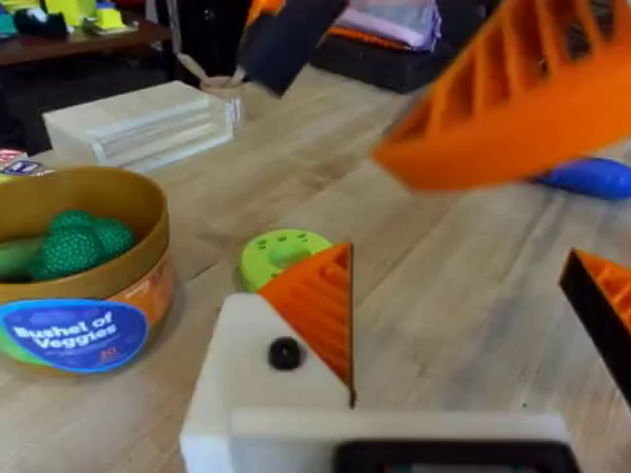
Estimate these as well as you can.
Q: Give me the depth of the spot at pixel (118, 375). (Unit: cm) Use a full sentence.
A: The distance from the camera to the spot at pixel (118, 375) is 34.6cm.
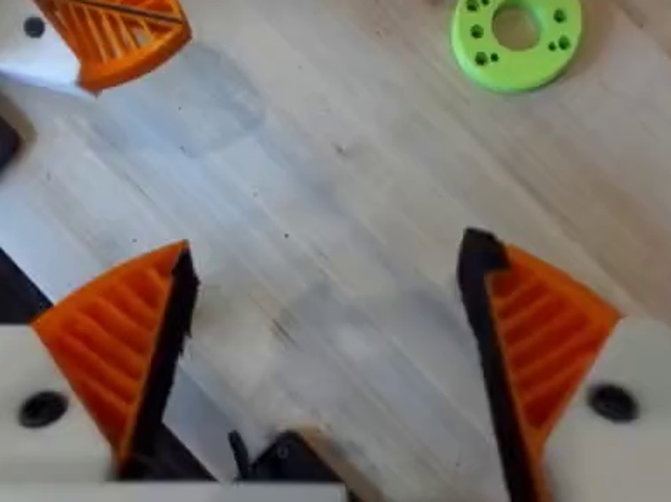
Q: Give me the depth of the spot at pixel (276, 312). (Unit: cm) Use a full sentence.
A: The distance from the camera to the spot at pixel (276, 312) is 47.6cm.
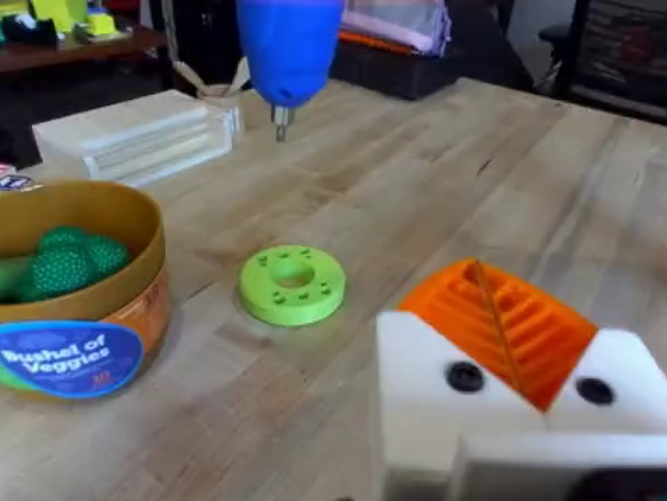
Q: Give me the depth of the spot at pixel (352, 290). (Unit: cm) Use a full sentence.
A: The distance from the camera to the spot at pixel (352, 290) is 44.5cm.
